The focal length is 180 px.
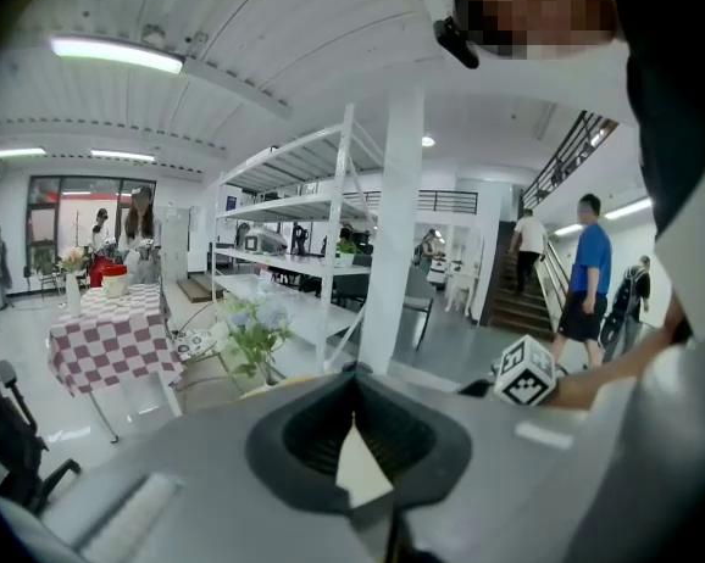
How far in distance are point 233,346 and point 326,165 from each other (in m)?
1.574

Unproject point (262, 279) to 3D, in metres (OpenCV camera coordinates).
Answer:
(-1.191, -0.026, 2.301)

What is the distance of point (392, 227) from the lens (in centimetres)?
124.9

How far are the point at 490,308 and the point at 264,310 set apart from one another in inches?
125.97

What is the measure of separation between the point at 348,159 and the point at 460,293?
3417 millimetres

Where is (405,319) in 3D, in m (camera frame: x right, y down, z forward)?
(0.779, 0.563, 2.620)

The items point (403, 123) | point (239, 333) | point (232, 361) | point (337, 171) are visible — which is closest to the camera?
point (239, 333)

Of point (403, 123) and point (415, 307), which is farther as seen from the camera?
point (415, 307)

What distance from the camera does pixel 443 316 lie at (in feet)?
9.587

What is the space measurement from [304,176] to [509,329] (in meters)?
3.673

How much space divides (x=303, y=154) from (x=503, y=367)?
1618 millimetres

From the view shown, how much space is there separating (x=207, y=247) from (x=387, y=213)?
4.947m

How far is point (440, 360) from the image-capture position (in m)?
1.616

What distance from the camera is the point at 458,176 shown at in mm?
6152

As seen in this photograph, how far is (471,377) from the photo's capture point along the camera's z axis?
1352mm

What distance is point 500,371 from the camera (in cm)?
22.9

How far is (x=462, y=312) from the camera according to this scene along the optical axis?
10.532 ft

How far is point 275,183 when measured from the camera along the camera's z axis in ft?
6.314

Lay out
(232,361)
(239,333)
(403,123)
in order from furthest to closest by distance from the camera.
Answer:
1. (232,361)
2. (403,123)
3. (239,333)

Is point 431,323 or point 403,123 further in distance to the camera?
point 431,323

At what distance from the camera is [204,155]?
2.425m

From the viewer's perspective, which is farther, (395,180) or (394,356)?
(394,356)

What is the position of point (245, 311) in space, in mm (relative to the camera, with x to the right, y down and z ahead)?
(-208, 58, 326)
